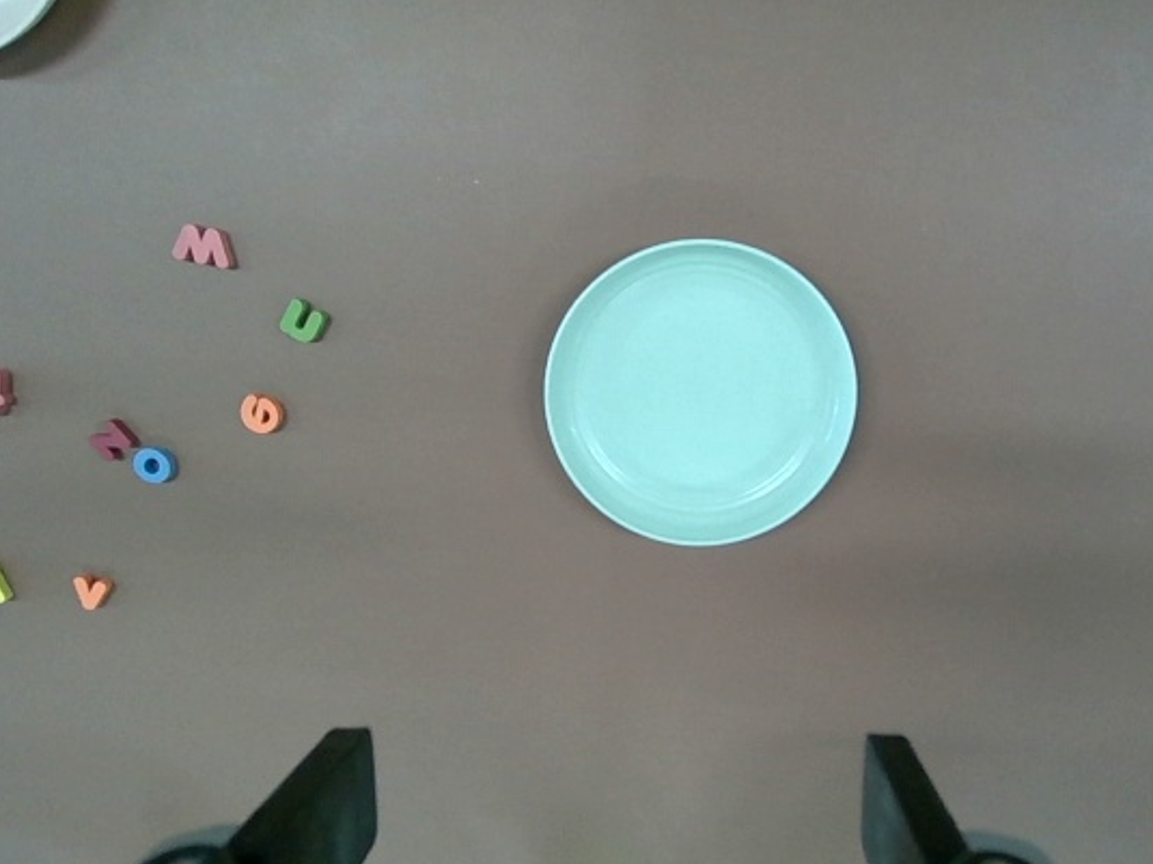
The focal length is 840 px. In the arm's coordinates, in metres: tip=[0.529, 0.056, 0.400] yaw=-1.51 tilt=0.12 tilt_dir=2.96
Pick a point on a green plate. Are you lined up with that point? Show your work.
Green plate: at (699, 393)
Spot straight below the gripper: (677, 399)
Offset right in the picture ≈ 0.014 m
Offset up in the picture ≈ 0.004 m
Picture right, in the arm's axes = (cos(yaw), sin(yaw)) = (cos(-1.51), sin(-1.51)) = (0.061, -0.998)
Picture up, in the arm's axes = (-sin(yaw), cos(yaw)) = (0.998, 0.061)
Move = offset right * picture right + offset up * picture up = 0.014 * (0.061, -0.998) + 0.004 * (0.998, 0.061) = (0.005, -0.014) m
New position = tip + move = (0.529, 0.056) + (0.005, -0.014) = (0.534, 0.042) m
Length of the move = sqrt(0.005^2 + (-0.014)^2) = 0.015 m
Lined up (within 0.02 m)? 0.015 < 0.02, so yes
